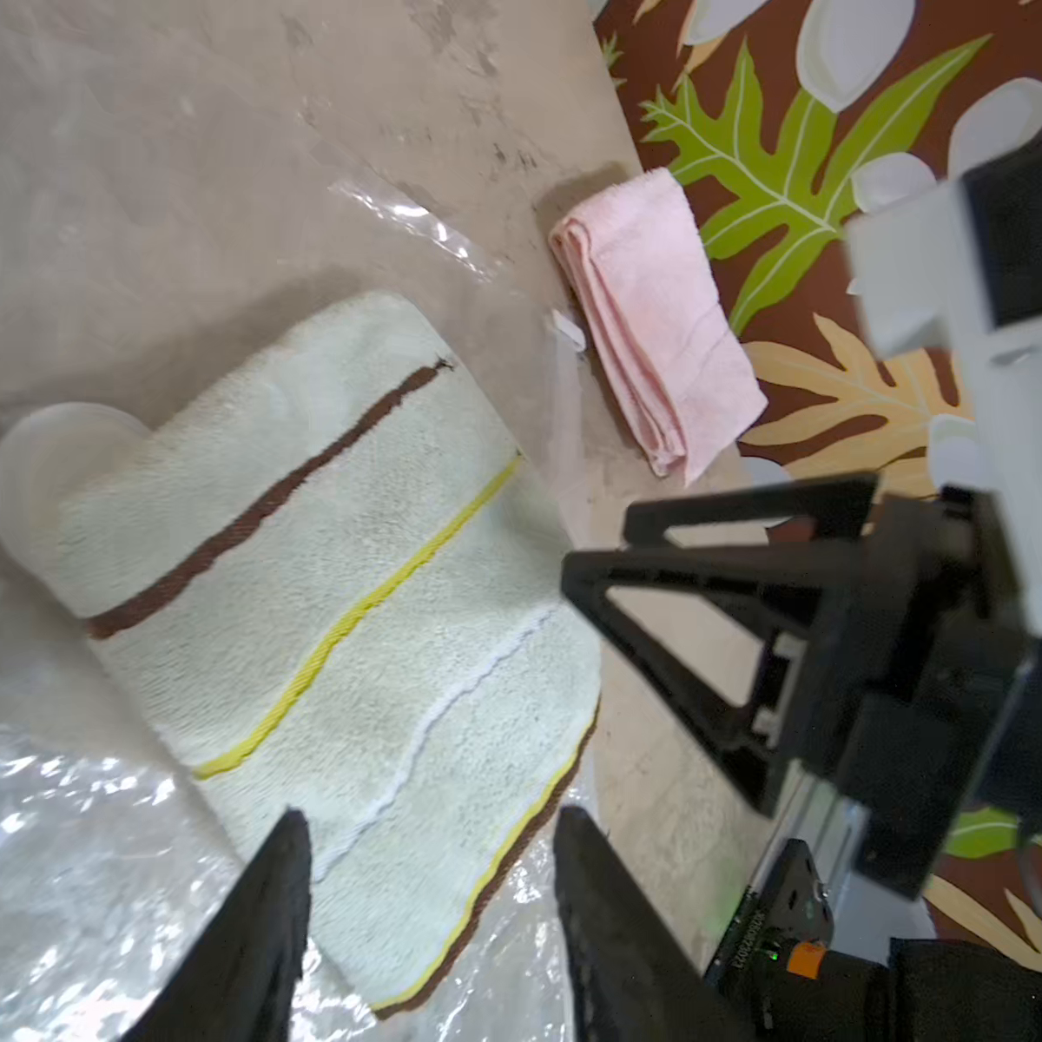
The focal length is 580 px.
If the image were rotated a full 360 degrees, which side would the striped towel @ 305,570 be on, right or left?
left
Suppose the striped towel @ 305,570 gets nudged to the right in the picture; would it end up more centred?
yes
